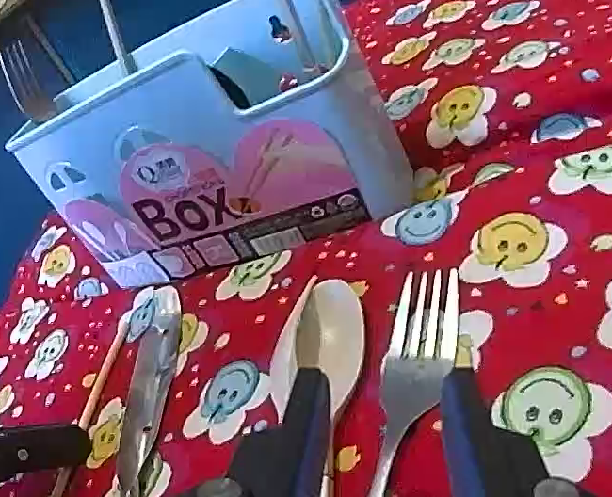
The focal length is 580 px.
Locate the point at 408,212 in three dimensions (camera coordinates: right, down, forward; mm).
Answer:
(44, -16, 245)

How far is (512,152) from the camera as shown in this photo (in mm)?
264

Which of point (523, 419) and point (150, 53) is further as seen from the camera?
point (150, 53)

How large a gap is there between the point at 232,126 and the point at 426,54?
0.171m

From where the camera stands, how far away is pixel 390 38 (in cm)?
40.5

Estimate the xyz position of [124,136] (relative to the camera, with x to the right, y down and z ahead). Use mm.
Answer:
(-84, -51, 254)

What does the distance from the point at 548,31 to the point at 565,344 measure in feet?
0.714

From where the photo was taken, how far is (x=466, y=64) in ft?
1.024

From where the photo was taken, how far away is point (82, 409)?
272 mm

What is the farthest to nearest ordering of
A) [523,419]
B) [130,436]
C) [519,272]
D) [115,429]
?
1. [115,429]
2. [130,436]
3. [519,272]
4. [523,419]

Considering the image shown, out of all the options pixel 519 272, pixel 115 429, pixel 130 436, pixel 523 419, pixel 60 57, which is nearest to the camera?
pixel 523 419

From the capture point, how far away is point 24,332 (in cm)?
37.2

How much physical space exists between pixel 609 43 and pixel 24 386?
39.1cm

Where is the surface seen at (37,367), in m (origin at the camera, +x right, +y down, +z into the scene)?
(-0.172, 0.074, 0.333)

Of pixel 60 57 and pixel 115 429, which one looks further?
pixel 60 57

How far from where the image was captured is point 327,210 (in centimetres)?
26.5

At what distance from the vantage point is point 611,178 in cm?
19.2

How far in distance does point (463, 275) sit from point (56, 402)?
227mm

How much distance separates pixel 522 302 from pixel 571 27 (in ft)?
0.645

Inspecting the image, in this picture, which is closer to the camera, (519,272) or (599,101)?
(519,272)

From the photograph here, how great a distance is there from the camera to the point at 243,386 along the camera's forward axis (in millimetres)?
223

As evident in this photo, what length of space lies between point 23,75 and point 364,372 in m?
0.265

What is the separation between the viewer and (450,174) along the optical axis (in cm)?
28.6
